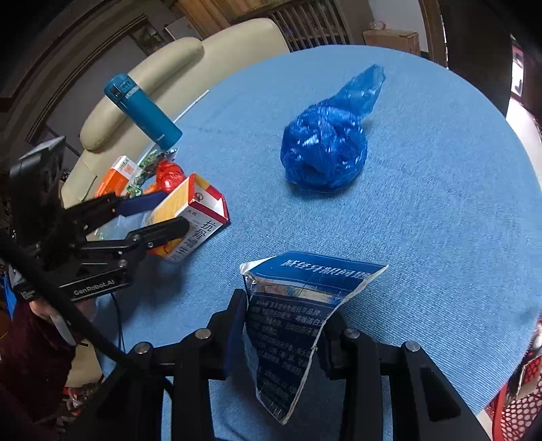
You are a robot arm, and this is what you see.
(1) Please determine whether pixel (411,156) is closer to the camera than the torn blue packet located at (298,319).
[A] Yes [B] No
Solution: B
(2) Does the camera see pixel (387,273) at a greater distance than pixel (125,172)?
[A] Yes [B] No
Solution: B
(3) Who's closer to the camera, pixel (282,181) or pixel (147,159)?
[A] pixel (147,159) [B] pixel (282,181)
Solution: B
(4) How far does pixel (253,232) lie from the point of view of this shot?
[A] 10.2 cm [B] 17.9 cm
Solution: B
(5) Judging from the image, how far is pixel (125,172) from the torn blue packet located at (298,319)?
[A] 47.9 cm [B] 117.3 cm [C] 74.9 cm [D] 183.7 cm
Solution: A
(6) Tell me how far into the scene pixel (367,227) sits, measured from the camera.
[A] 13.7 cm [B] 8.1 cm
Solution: A
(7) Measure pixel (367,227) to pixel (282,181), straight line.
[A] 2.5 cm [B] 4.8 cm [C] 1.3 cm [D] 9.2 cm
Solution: D
